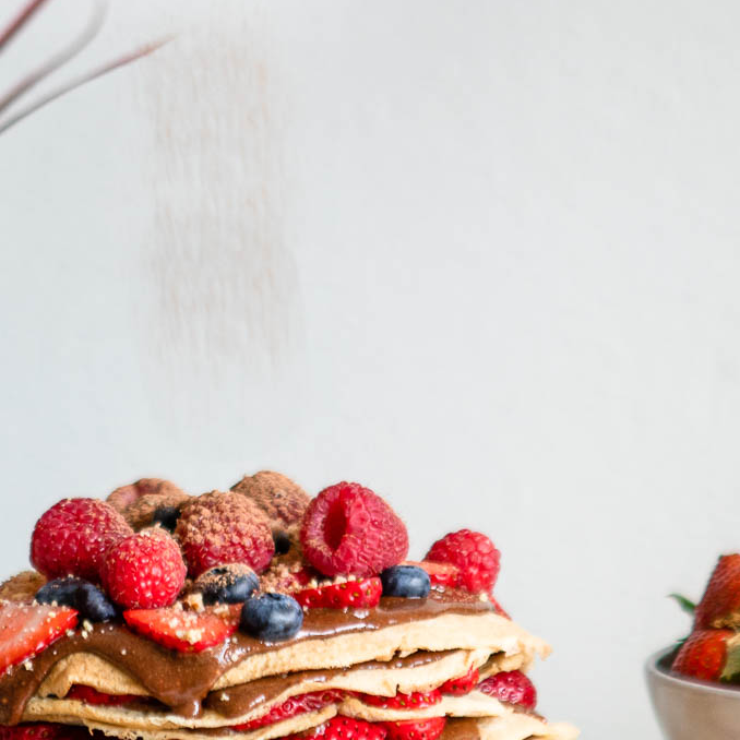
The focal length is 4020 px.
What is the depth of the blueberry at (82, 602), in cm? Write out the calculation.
Edge pixels: (40, 587), (117, 616)
True size ≈ 2.1 cm
Apparent size = √((117 - 40)² + (616 - 587)²) = 82 px
Depth = focal length · true size / apparent size = 4020 · 2.1 / 82 = 103.0 cm
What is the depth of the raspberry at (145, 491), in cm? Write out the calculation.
Edge pixels: (106, 501), (181, 488)
True size ≈ 2.1 cm
Apparent size = √((181 - 106)² + (501 - 488)²) = 76 px
Depth = focal length · true size / apparent size = 4020 · 2.1 / 76 = 111.1 cm
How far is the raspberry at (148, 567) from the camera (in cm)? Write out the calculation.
Edge pixels: (101, 567), (186, 567)
True size ≈ 2.1 cm
Apparent size = 186 - 101 = 85 px
Depth = focal length · true size / apparent size = 4020 · 2.1 / 85 = 99.3 cm
